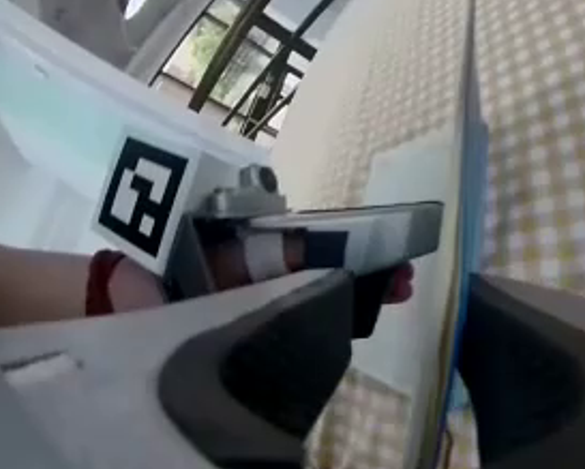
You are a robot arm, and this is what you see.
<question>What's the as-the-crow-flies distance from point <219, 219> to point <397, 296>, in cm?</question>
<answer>13</answer>
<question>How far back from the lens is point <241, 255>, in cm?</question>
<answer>19</answer>
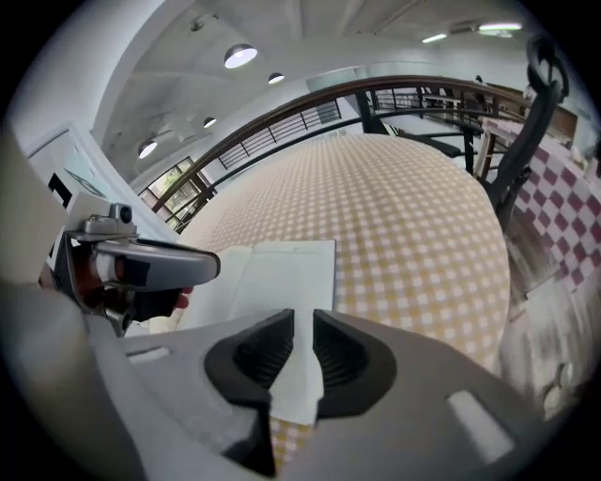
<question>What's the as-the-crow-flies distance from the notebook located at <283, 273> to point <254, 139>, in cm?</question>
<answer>935</answer>
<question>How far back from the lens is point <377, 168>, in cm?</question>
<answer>31</answer>
